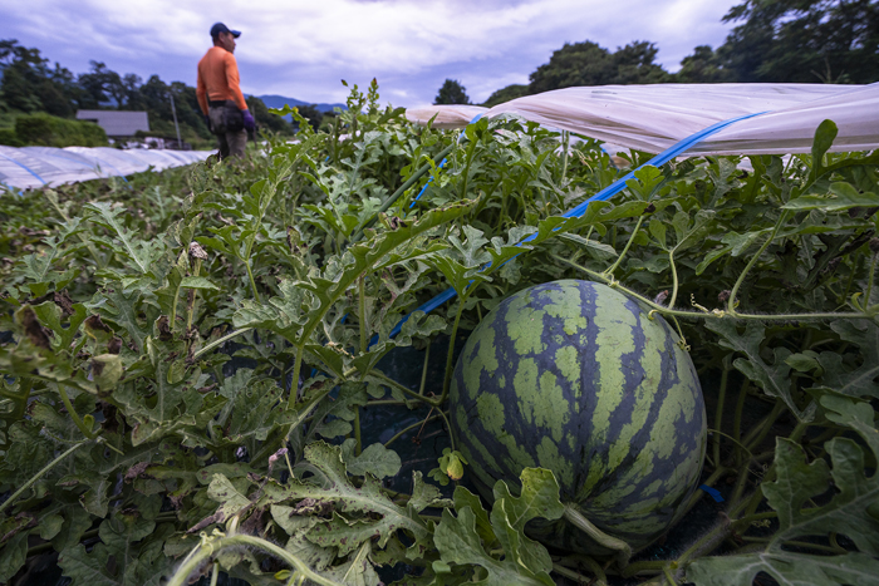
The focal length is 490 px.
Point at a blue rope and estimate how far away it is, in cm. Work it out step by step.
Pixel: (600, 195)
Endpoints: (371, 341), (762, 112)
Size in pixels = √((762 - 371)² + (341 - 112)²) = 453 px
Physical size ≈ 59.3 cm
Distance = focal length × physical size / size in pixels = 490 × 59.3 / 453 = 64.1 cm
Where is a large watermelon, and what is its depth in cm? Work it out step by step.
Pixel: (583, 408)
Endpoints: (490, 313), (681, 508)
Size in pixels = √((681 - 490)² + (508 - 313)²) = 273 px
Physical size ≈ 28.2 cm
Distance = focal length × physical size / size in pixels = 490 × 28.2 / 273 = 50.6 cm
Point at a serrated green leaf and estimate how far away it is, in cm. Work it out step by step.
Pixel: (349, 502)
Endpoints: (268, 481), (428, 542)
Size in pixels = √((428 - 268)² + (542 - 481)²) = 171 px
Physical size ≈ 16.2 cm
Distance = focal length × physical size / size in pixels = 490 × 16.2 / 171 = 46.4 cm
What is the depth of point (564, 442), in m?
0.483
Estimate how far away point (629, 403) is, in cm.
48.5
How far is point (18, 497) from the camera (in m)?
0.452
